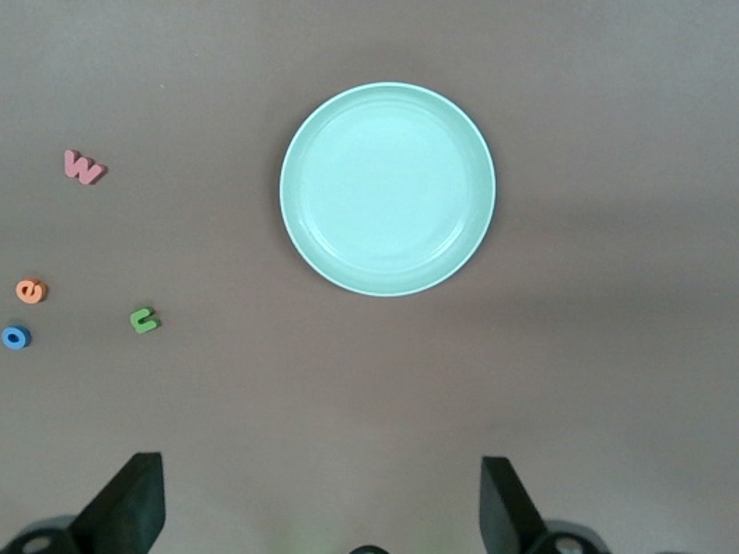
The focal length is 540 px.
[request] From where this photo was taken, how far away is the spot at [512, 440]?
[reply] 61.0 cm
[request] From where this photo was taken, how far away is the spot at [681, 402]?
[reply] 59.5 cm
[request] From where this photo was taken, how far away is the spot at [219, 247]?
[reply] 53.7 cm
